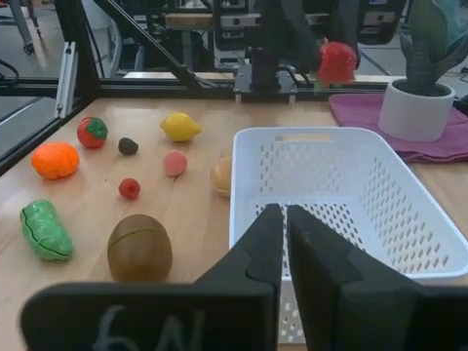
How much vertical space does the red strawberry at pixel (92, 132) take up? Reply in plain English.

It's 4.1 centimetres tall.

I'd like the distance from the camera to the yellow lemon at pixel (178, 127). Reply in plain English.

Roughly 48.0 centimetres.

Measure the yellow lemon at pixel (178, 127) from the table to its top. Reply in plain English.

I'd say 4.0 centimetres.

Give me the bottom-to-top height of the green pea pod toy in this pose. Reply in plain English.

I'd say 2.8 centimetres.

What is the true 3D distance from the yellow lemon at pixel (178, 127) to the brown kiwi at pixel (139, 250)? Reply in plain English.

The distance is about 26.2 centimetres.

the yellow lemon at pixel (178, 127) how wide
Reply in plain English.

4.7 centimetres or so.

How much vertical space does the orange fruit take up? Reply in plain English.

I'd say 3.9 centimetres.

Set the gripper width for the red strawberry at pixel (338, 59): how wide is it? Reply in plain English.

2.8 centimetres, roughly.

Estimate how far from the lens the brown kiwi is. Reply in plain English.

That's 25.4 centimetres.

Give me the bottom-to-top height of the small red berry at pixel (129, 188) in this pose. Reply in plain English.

It's 2.1 centimetres tall.

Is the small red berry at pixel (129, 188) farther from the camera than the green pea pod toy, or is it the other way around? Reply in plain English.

I think the small red berry.

